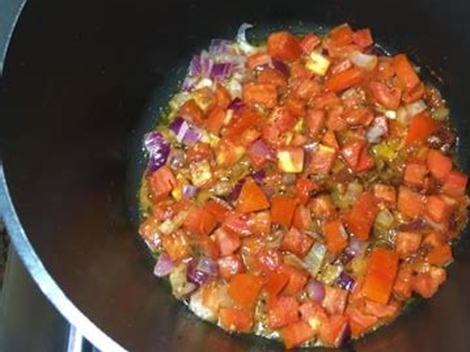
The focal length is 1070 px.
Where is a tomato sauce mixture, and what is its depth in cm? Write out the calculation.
Location: (303, 186)
Opposite edges: (143, 212), (454, 162)
Size in pixels = √((454 − 143)² + (212 − 162)²) = 315 px
True size ≈ 17.5 cm
Distance from the camera = focal length × true size ÷ size in pixels = 1070 × 17.5 ÷ 315 = 59.4 cm
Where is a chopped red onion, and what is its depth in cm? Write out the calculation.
Location: (156, 151)
Opposite edges: (156, 131), (156, 169)
Size in pixels = 169 − 131 = 38 px
True size ≈ 2.2 cm
Distance from the camera = focal length × true size ÷ size in pixels = 1070 × 2.2 ÷ 38 = 61.9 cm
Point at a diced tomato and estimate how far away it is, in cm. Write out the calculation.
Location: (380, 275)
Opposite edges: (376, 301), (385, 249)
Size in pixels = √((385 − 376)² + (301 − 249)²) = 53 px
True size ≈ 2.8 cm
Distance from the camera = focal length × true size ÷ size in pixels = 1070 × 2.8 ÷ 53 = 56.5 cm
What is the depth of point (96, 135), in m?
0.578
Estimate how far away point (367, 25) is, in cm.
62.8
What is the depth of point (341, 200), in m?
0.591
